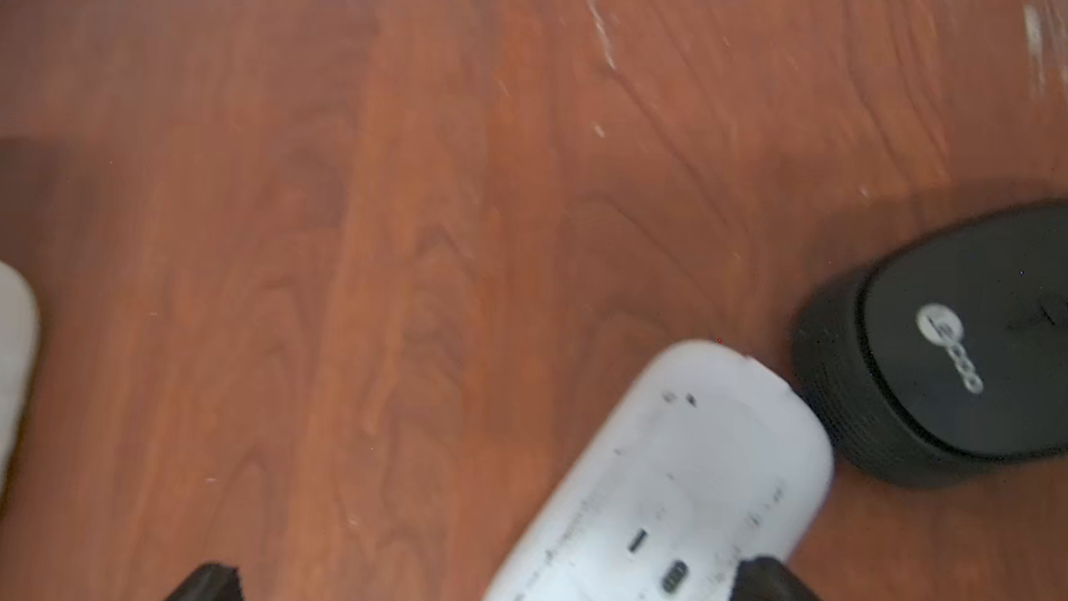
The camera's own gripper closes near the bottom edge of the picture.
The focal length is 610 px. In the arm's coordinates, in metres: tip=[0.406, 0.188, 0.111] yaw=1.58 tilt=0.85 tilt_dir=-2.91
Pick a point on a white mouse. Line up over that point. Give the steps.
White mouse: at (656, 566)
Spot straight below the gripper: (562, 556)
Error right in the image ~ 0.024 m
Error up in the image ~ -0.001 m
Image right, in the arm's axes = (cos(yaw), sin(yaw)) = (cos(1.58), sin(1.58)) = (-0.009, 1.000)
Image up, in the arm's axes = (-sin(yaw), cos(yaw)) = (-1.000, -0.009)
Move = error right * image right + error up * image up = 0.024 * (-0.009, 1.000) + (-0.001) * (-1.000, -0.009) = (0.001, 0.024) m
Goal = tip + move = (0.406, 0.188) + (0.001, 0.024) = (0.407, 0.212) m
Length of the move = sqrt(0.001**2 + 0.024**2) = 0.024 m
Lined up to begin with (within 0.02 m)? 0.024 >= 0.02, so no
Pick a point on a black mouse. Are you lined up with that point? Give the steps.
Black mouse: at (1004, 338)
Spot straight below the gripper: (562, 556)
Error right in the image ~ 0.114 m
Error up in the image ~ 0.050 m
Image right, in the arm's axes = (cos(yaw), sin(yaw)) = (cos(1.58), sin(1.58)) = (-0.009, 1.000)
Image up, in the arm's axes = (-sin(yaw), cos(yaw)) = (-1.000, -0.009)
Move = error right * image right + error up * image up = 0.114 * (-0.009, 1.000) + 0.050 * (-1.000, -0.009) = (-0.051, 0.114) m
Goal = tip + move = (0.406, 0.188) + (-0.051, 0.114) = (0.355, 0.302) m
Length of the move = sqrt((-0.051)**2 + 0.114**2) = 0.125 m
Lined up (within 0.02 m)? 0.125 >= 0.02, so no
